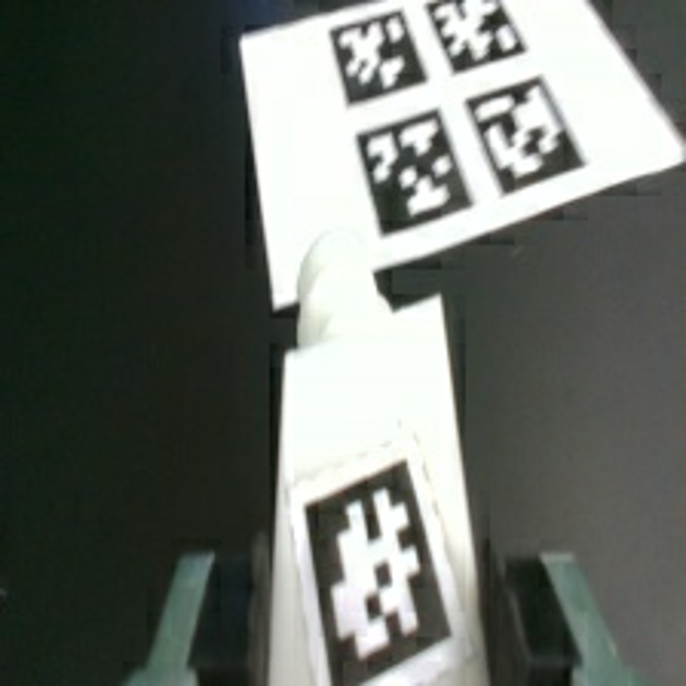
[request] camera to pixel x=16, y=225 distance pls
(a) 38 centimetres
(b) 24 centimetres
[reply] b
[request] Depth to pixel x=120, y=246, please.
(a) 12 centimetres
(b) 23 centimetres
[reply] b
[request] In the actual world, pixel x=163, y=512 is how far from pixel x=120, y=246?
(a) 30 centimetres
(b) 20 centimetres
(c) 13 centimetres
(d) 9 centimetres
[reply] d
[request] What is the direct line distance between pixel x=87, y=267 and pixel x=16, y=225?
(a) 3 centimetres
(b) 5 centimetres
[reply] b
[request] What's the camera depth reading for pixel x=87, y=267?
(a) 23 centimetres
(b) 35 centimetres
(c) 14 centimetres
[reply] a
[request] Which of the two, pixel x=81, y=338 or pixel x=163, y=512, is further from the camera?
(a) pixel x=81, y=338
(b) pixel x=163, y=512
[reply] a
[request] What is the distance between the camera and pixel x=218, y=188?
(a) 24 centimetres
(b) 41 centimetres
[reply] a
